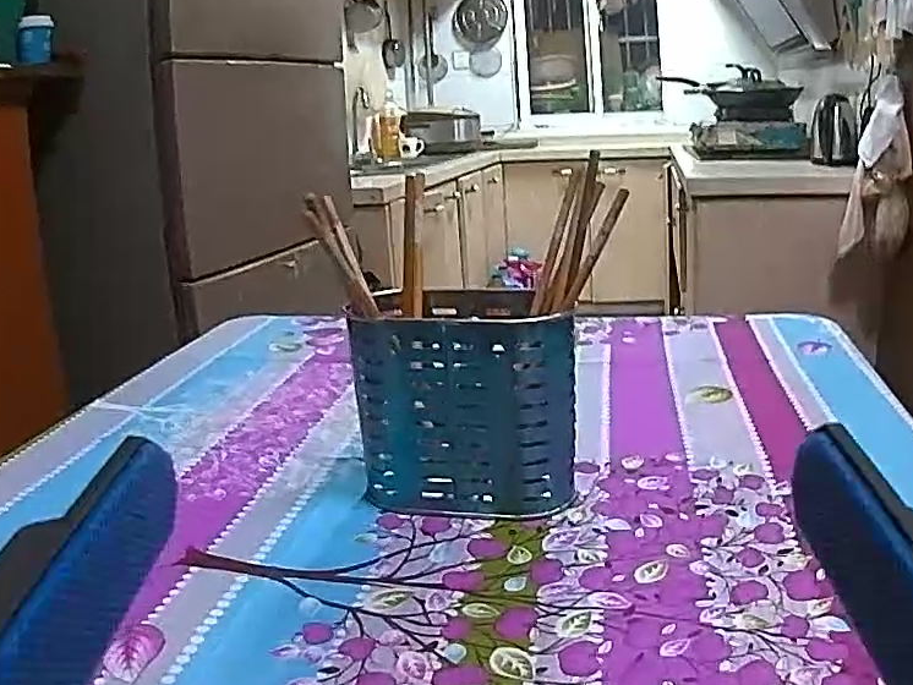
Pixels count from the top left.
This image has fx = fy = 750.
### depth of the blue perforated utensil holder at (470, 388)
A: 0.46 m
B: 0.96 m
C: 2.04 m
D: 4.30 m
A

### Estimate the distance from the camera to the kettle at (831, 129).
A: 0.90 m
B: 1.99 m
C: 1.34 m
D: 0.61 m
B

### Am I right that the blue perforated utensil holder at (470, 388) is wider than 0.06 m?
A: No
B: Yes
B

